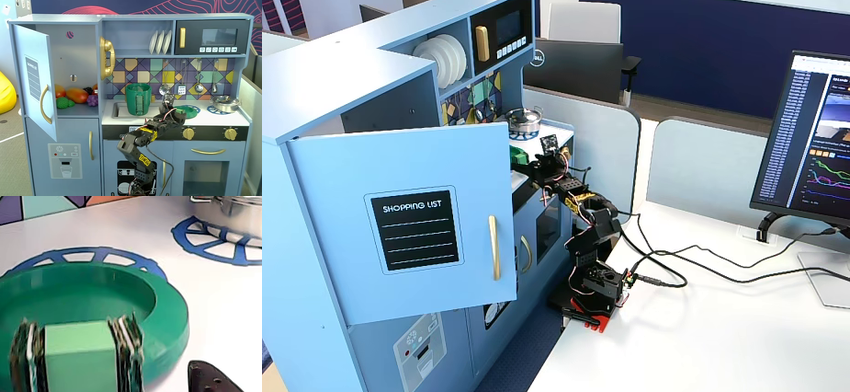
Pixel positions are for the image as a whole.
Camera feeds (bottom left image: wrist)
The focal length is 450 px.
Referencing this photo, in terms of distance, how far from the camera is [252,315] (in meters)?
0.26

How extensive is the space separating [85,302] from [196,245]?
0.396 ft

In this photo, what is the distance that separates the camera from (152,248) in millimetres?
342

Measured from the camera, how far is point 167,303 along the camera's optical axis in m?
0.23

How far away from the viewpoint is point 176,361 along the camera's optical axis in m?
0.21

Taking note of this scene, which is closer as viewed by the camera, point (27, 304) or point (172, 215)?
point (27, 304)

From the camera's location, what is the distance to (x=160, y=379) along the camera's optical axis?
200 millimetres

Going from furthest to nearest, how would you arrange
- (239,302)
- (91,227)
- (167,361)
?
(91,227)
(239,302)
(167,361)

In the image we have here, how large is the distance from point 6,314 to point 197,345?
0.343 feet

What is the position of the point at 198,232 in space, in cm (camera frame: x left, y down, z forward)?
(-5.5, -5.0, 36.6)

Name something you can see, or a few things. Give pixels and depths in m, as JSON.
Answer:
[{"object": "counter", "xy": [242, 317], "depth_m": 0.253}]

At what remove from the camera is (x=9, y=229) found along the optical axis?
38.4 cm

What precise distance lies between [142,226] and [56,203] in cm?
8.7

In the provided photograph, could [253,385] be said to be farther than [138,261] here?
No

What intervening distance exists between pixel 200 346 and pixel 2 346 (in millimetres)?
97

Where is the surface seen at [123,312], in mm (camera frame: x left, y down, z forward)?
(4, 10, 253)

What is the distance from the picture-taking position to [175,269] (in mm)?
309

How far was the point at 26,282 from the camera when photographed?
264 mm
